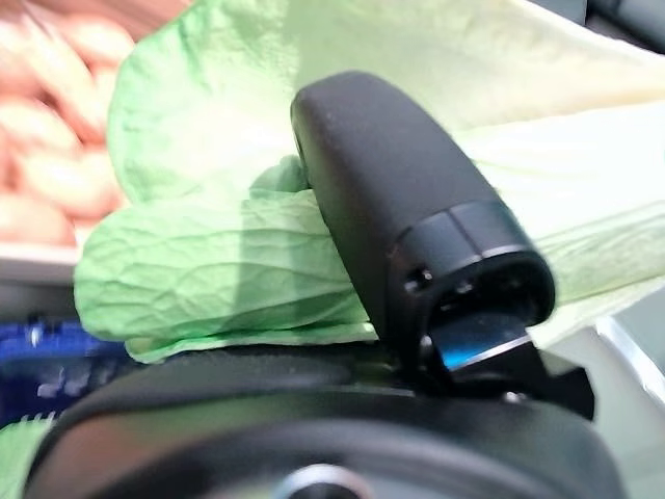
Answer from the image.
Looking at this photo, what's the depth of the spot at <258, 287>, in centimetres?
8.6 centimetres

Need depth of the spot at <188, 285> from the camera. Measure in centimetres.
8.7 centimetres

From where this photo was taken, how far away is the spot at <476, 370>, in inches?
2.1 inches

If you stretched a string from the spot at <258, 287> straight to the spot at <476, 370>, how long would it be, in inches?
2.2 inches

